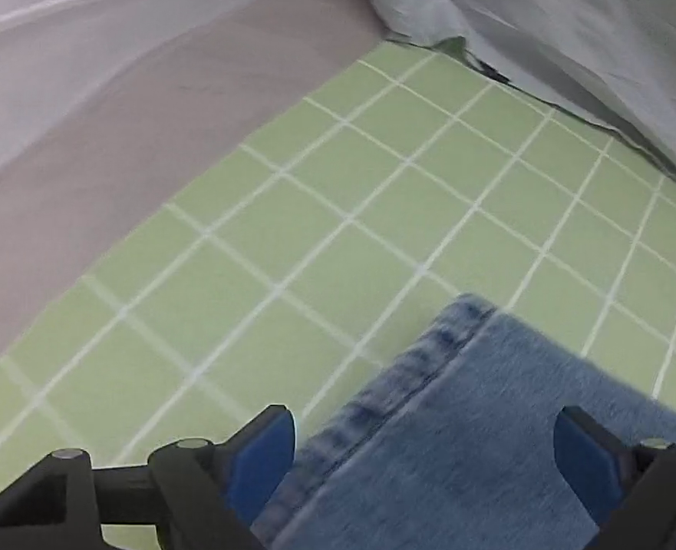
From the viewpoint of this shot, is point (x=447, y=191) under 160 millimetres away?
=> no
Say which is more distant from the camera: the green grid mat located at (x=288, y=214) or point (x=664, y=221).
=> point (x=664, y=221)
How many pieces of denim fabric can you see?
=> Just one.
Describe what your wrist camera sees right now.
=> A piece of blue denim with a stitched hem lies on a light green surface with a white grid pattern. Pale, sheet-like material surrounds the green surface at the top and left. My two gripper fingers, dark with blue pads, show at the bottom of the view over the denim.
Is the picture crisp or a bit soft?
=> A bit soft.
